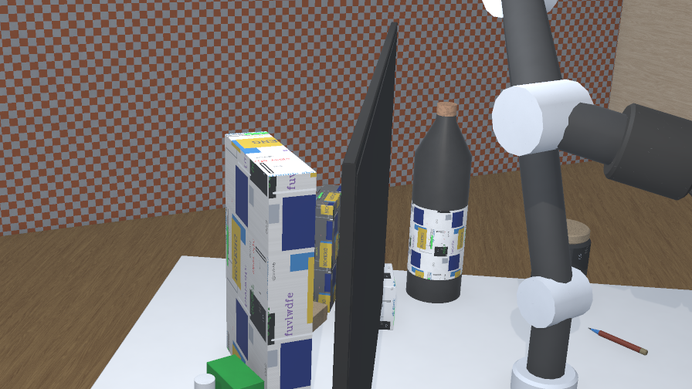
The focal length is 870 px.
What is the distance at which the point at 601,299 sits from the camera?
1.405 m

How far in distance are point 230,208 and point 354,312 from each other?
586mm

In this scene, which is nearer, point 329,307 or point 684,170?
point 684,170

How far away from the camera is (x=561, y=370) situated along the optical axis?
3.597ft

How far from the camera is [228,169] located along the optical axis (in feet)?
3.641

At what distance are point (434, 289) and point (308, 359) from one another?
36.8 cm

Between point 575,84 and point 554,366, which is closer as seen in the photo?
point 575,84

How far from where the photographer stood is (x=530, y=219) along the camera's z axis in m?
1.066

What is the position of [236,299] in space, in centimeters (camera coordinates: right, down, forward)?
(-14.3, 13.6, 113.5)

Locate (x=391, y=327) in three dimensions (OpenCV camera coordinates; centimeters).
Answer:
(6.6, 19.6, 127.9)

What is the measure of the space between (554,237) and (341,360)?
58.2cm

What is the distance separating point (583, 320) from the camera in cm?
133.2

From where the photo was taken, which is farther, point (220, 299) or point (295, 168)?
point (220, 299)

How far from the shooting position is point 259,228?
39.66 inches

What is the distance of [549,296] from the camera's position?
1045mm

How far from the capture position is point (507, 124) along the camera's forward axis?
0.795 metres

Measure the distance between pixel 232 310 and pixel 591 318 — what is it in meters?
0.561
